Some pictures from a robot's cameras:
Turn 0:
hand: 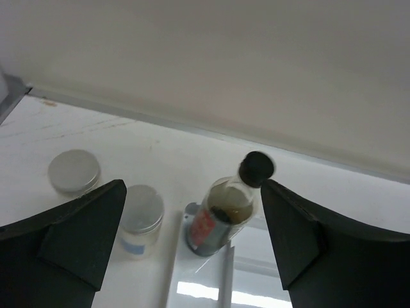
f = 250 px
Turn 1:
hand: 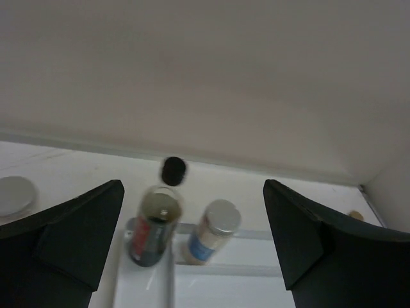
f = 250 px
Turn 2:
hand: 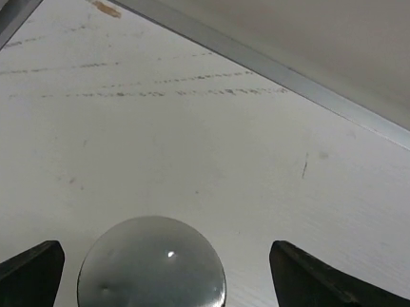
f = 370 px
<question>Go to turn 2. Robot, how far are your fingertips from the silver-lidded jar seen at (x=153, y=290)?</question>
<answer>0.7 inches</answer>
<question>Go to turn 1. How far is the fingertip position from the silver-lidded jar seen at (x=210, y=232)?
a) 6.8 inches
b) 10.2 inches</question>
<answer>b)</answer>
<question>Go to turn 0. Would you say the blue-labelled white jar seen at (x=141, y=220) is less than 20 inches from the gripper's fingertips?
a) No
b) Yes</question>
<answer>b)</answer>
